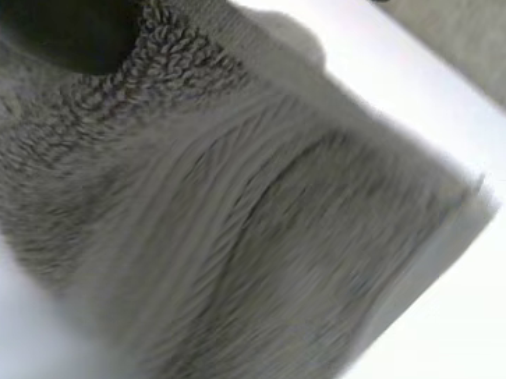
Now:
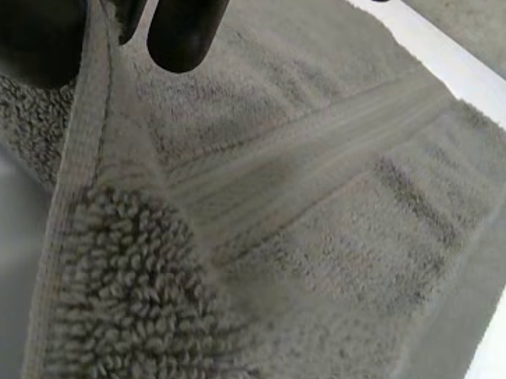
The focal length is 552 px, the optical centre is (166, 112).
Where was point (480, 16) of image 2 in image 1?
out of view
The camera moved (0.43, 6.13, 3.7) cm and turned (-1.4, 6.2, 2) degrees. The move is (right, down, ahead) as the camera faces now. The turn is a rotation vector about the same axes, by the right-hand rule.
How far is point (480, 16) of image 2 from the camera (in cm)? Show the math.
Same point in image 1: out of view, so can't triangulate
Depth ~ 57.1 cm
